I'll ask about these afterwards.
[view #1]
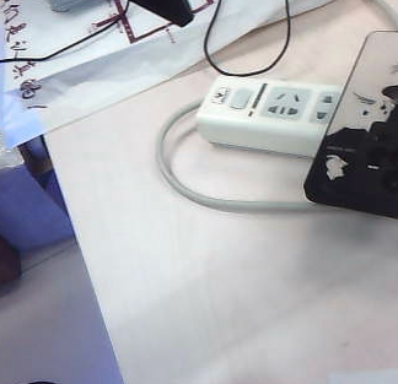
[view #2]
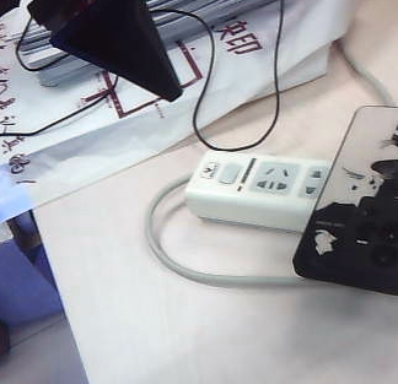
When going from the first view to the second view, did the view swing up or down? up
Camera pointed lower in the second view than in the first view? no
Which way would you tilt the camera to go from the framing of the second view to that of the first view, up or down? down
